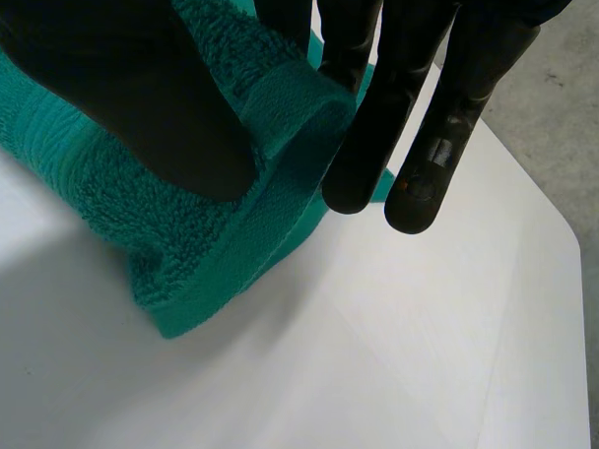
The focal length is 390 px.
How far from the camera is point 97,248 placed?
160 mm

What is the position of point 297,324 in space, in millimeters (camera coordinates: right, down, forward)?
(-1, 53, 205)

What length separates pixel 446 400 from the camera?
0.820 feet

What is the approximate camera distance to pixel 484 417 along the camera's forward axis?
0.873 ft

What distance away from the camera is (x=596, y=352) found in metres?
0.72

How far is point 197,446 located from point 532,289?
1.292 ft

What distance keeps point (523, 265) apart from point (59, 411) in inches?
17.80

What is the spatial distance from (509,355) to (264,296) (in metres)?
0.24

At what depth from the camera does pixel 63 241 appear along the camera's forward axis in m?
0.15

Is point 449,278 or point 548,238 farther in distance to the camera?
point 548,238

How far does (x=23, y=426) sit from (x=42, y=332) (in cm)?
3.0

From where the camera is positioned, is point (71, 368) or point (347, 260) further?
point (347, 260)

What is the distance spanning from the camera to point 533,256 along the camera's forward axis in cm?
46.7

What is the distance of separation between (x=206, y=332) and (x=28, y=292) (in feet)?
0.23

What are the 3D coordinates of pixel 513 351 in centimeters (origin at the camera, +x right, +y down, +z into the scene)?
(18.3, 10.8, 33.3)

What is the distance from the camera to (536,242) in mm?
501

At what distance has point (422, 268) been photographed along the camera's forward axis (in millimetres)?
302

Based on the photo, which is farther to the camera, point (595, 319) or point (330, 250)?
point (595, 319)

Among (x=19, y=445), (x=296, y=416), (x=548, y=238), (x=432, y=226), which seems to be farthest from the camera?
(x=548, y=238)

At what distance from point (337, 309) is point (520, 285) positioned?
0.894 ft

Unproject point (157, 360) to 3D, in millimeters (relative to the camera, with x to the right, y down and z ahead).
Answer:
(-58, 55, 155)

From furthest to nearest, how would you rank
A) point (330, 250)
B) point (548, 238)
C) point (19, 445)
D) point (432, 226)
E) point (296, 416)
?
point (548, 238), point (432, 226), point (330, 250), point (296, 416), point (19, 445)

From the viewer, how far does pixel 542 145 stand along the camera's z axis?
0.62 meters
